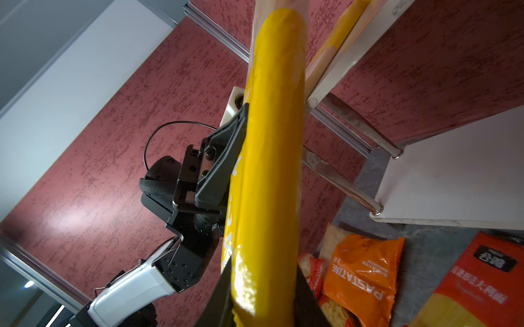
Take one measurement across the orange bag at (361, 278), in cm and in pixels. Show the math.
Real span ≈ 14.0 cm
Endpoints: (327, 273), (395, 284)
Apparent span = √((395 − 327)² + (284 − 273)²) = 69 px
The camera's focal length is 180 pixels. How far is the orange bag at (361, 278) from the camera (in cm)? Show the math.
Depth = focal length × real span / apparent span = 180 × 14.0 / 69 = 36.5 cm
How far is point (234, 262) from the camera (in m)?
0.063
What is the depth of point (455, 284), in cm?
26.5
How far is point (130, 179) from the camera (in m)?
0.679
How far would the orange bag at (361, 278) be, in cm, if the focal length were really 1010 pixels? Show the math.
Depth = focal length × real span / apparent span = 1010 × 14.0 / 69 = 204.9 cm
